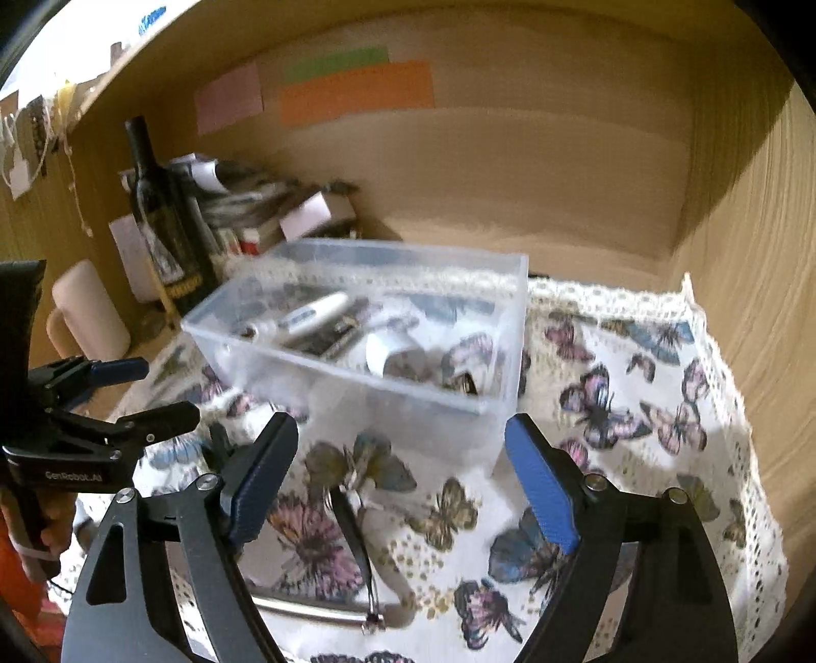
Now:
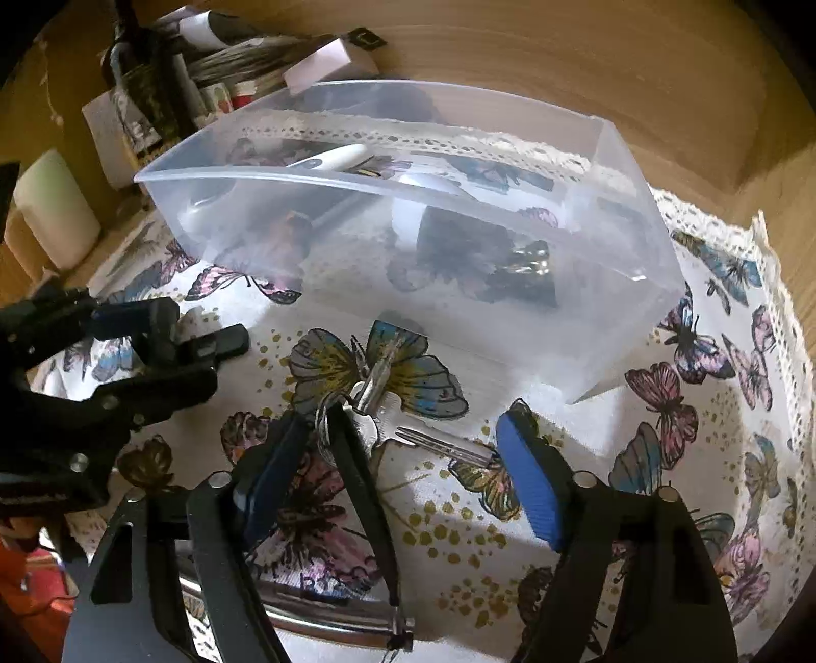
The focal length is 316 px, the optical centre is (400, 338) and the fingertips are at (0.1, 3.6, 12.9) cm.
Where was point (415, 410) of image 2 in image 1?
[383, 488]
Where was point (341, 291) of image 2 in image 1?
[336, 414]
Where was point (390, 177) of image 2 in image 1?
[367, 322]
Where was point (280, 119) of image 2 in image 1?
[280, 264]
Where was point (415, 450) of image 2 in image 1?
[383, 511]
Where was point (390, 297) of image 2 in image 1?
[368, 418]
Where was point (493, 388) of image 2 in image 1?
[434, 473]
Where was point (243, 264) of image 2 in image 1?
[267, 393]
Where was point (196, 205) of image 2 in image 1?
[227, 348]
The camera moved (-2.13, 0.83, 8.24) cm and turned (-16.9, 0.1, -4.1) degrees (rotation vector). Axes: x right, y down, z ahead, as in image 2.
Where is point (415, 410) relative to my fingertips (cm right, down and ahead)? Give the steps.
Match in image 1: (383, 488)
Lens distortion: small
Without the rotation = (383, 488) rotated by (16.9, -0.1, 4.1) degrees = (377, 384)
Parallax in x = 377 - 415 = -38 px
Pixels from centre = 377 - 400 = -23 px
Depth = (focal length * move right - pixels from centre * move ahead) / parallax = (316 * (-2.13) - (-23) * 8.24) / (-38) = (-673.08 - (-189.52)) / (-38) = -483.56 / (-38) = 12.7 cm
Right of the camera = (x - centre x) * depth / focal length = (415 - 400) * 12.7 / 316 = 0.6 cm
Down from the camera = (y - centre y) * depth / focal length = (410 - 338) * 12.7 / 316 = 2.9 cm
Offset = (right, down, depth) - fingertips = (0.6, 2.9, 12.7) - (0.1, 3.6, 12.9) = (0.5, -0.7, -0.2) cm
Would the fingertips close on that exact spot? yes
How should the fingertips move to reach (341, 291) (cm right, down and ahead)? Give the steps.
Match in image 1: (336, 414)
Lens distortion: too large to triangulate
Estimated depth: about 13.6 cm
Right of the camera = (x - centre x) * depth / focal length = (341 - 400) * 13.6 / 316 = -2.5 cm
Down from the camera = (y - centre y) * depth / focal length = (291 - 338) * 13.6 / 316 = -2.0 cm
Offset = (right, down, depth) - fingertips = (-2.5, -2.0, 13.6) - (0.1, 3.6, 12.9) = (-2.6, -5.6, 0.7) cm
Would the fingertips close on that exact spot? no
